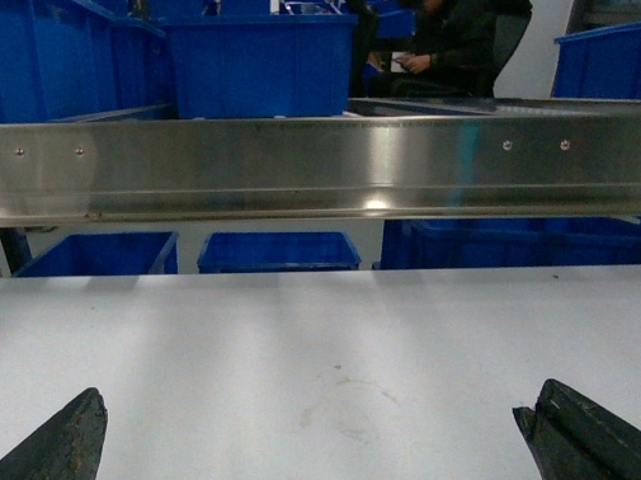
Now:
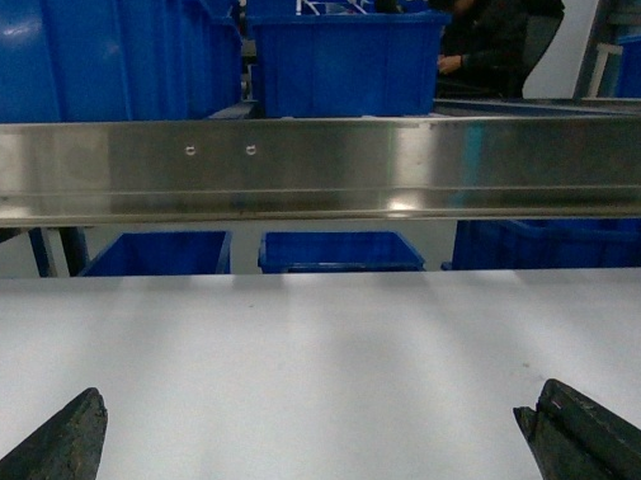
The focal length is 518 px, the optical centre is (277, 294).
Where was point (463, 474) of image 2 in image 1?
[218, 470]
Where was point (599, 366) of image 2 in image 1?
[410, 364]
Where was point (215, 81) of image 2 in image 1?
[121, 83]
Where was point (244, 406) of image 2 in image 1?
[39, 404]
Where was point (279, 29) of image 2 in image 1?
[187, 31]
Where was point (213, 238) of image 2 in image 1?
[161, 239]
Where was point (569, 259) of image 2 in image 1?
[474, 258]
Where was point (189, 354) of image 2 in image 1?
[11, 353]
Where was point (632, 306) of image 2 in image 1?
[474, 305]
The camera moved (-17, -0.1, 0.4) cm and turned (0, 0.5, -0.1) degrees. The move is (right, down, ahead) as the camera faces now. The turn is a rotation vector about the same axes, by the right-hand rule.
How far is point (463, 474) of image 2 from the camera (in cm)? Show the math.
Match in image 1: (218, 470)
Lens distortion: small
Without the rotation = (218, 470) rotated by (0, -0.5, 0.1) degrees = (213, 470)
Shift in x = 213 - 463 = -250 px
Pixels from centre = 213 - 277 = -64 px
Depth = (focal length * move right - pixels from centre * move ahead) / shift = (518 * (-17) - (-64) * 0.4) / (-250) = (-8806 - (-25.6)) / (-250) = -8780.4 / (-250) = 35.1 cm
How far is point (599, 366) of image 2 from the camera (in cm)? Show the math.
Match in image 1: (410, 364)
Lens distortion: small
Without the rotation = (410, 364) rotated by (0, -0.5, 0.1) degrees = (405, 364)
Shift in x = 405 - 599 = -194 px
Pixels from centre = 405 - 277 = 128 px
Depth = (focal length * move right - pixels from centre * move ahead) / shift = (518 * (-17) - 128 * 0.4) / (-194) = (-8806 - 51.2) / (-194) = -8857.2 / (-194) = 45.7 cm
